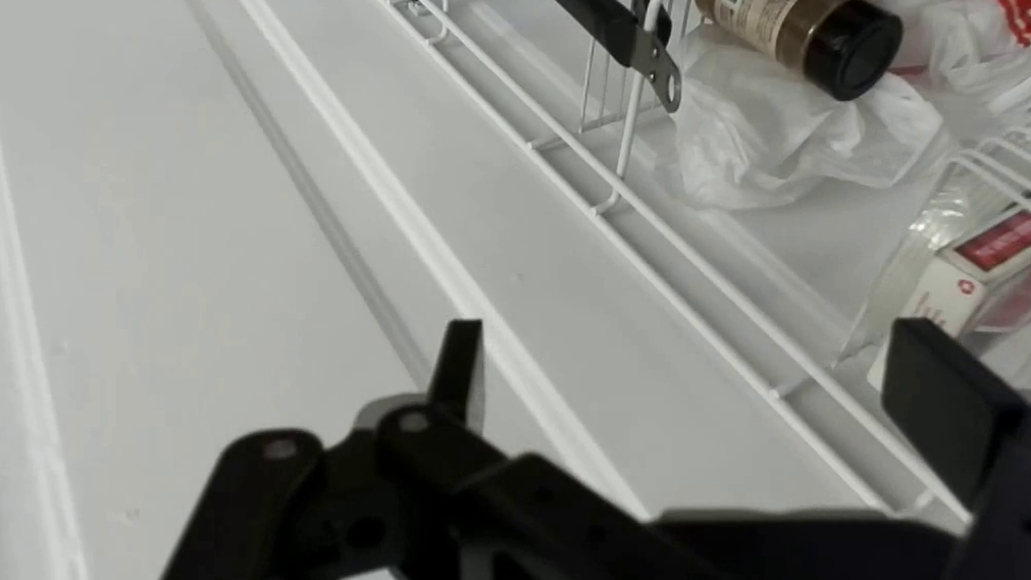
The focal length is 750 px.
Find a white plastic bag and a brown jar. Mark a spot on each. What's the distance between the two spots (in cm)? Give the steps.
White plastic bag: pixel (773, 137), depth: about 37.7 cm
Brown jar: pixel (796, 14), depth: about 35.4 cm
Difference in the image plane: about 5.4 cm
Depth difference = 37.7 - 35.4 = 2.3 cm
Straight-line distance = sqrt(difference in the image plane^2 + depth difference^2) = sqrt(5.4^2 + 2.3^2) = 5.9 cm
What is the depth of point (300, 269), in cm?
35.8
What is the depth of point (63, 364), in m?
0.314
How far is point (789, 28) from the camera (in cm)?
35.7
